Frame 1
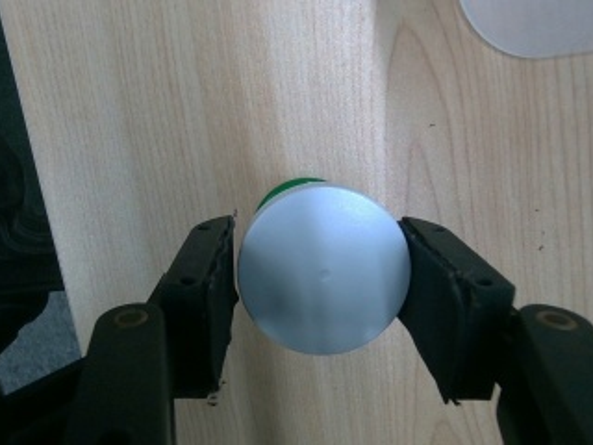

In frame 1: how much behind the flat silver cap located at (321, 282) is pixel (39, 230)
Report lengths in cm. 15.9 cm
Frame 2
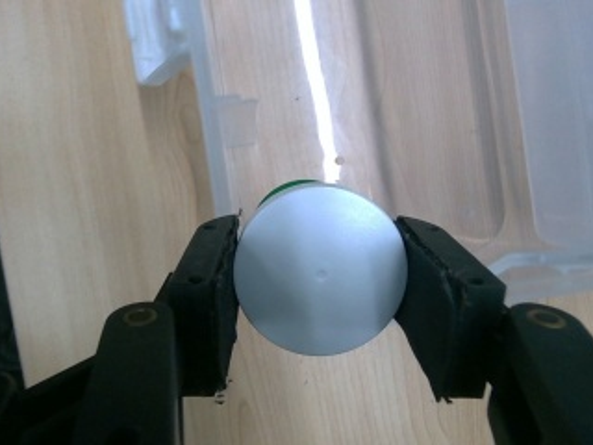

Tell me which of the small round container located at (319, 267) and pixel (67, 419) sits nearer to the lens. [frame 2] pixel (67, 419)
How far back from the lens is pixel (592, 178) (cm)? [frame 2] 28.0 cm
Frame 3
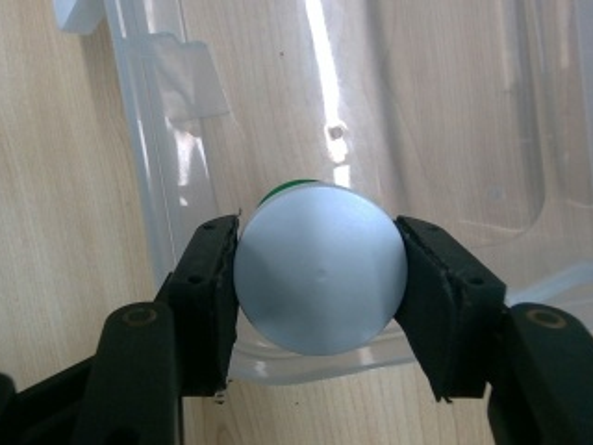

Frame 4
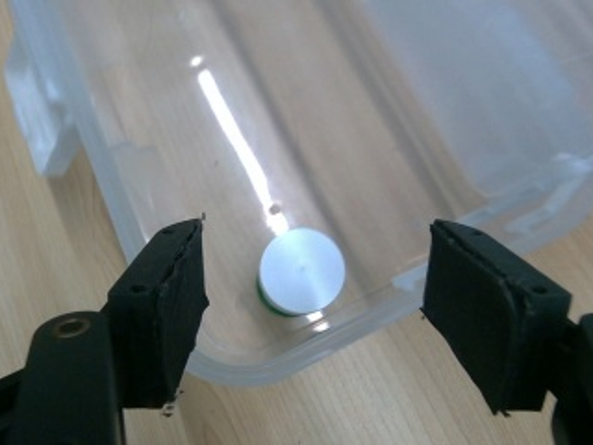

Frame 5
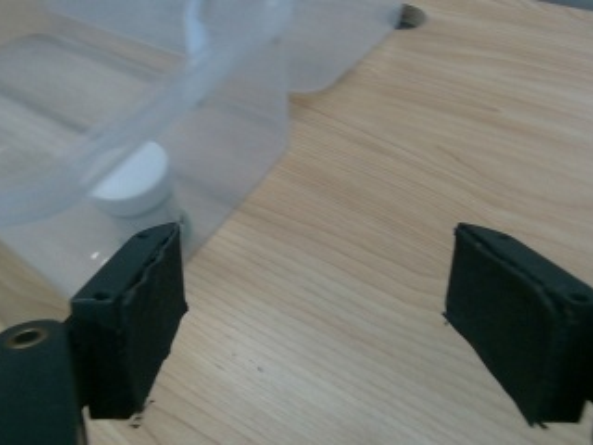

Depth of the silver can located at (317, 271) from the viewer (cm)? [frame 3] 9.0 cm
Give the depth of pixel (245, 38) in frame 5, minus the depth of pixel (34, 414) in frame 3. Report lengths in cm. 11.6 cm
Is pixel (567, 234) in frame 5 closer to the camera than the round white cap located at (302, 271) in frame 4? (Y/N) N
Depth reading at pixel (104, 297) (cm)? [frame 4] 22.5 cm
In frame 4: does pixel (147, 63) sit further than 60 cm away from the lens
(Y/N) N
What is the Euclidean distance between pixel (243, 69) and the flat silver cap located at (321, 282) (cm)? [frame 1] 8.3 cm
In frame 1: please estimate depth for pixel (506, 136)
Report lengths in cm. 14.3 cm
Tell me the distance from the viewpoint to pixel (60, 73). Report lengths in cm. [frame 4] 16.0 cm
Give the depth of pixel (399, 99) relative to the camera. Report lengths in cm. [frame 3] 21.0 cm
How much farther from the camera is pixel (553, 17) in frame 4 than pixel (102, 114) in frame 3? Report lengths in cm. 12.8 cm
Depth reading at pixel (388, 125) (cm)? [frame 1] 14.0 cm
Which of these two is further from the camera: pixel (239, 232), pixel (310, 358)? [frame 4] pixel (239, 232)
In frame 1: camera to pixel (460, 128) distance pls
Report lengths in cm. 14.2 cm
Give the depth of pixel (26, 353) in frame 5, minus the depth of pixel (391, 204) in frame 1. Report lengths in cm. -8.4 cm
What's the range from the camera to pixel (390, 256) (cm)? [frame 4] 25.3 cm
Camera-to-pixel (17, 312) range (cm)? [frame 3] 20.3 cm
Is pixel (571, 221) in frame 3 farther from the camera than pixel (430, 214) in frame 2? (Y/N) N
